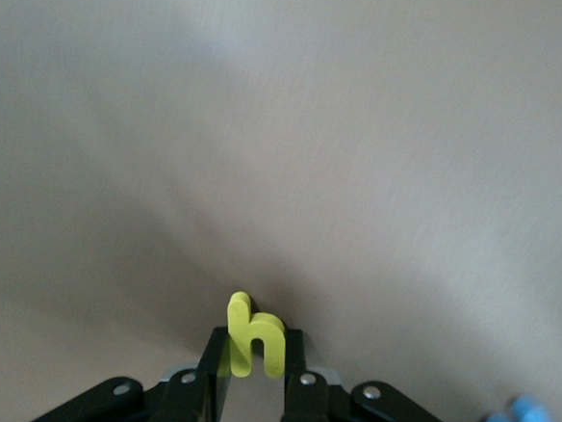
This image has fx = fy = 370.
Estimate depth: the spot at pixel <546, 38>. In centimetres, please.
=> 14.3 centimetres.
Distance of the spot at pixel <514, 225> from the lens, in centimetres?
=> 15.3 centimetres.
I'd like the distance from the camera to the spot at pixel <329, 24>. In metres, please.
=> 0.144 metres.
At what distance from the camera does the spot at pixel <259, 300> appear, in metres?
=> 0.160 metres.
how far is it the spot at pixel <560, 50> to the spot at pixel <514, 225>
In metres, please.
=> 0.069 metres.
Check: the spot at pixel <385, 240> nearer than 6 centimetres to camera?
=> No.
